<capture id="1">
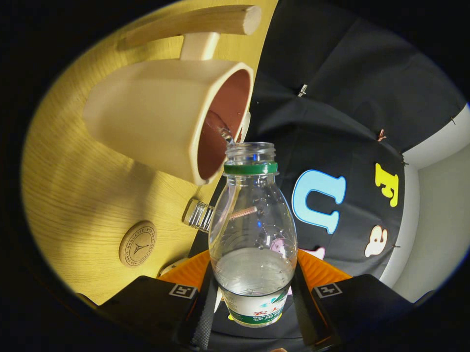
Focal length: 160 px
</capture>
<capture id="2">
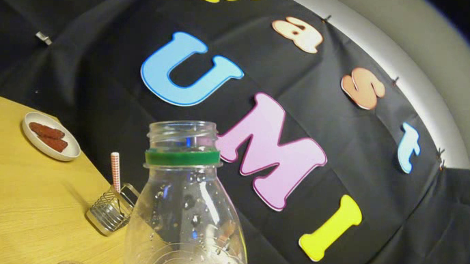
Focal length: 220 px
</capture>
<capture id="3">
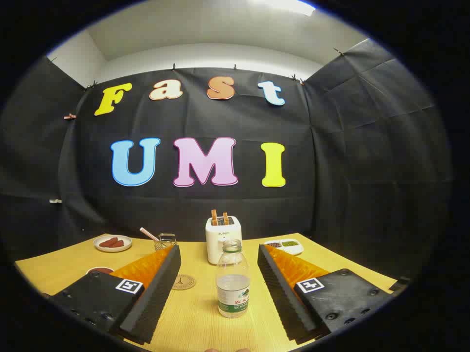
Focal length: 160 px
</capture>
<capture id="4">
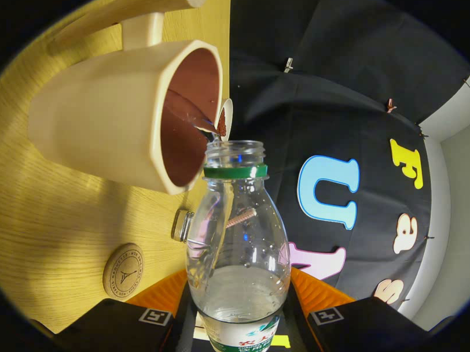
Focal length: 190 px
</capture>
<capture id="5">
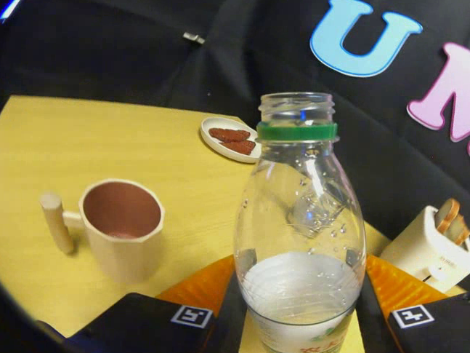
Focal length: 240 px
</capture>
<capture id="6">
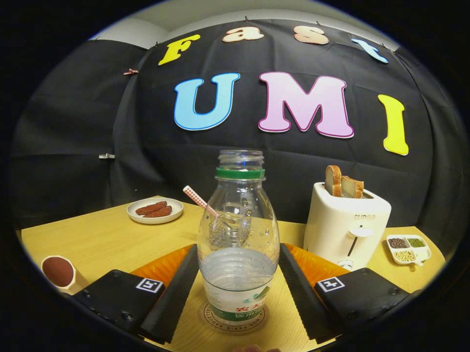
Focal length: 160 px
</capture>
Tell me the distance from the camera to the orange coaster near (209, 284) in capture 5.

11.4 centimeters

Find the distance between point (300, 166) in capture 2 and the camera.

73.5 centimeters

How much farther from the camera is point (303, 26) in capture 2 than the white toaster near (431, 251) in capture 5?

70.7 centimeters

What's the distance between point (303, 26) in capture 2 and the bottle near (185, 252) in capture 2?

113.6 centimeters

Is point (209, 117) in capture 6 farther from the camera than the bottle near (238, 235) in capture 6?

yes

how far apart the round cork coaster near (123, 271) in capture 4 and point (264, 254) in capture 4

24.1 centimeters

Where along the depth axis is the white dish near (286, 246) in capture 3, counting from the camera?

56.7 centimeters

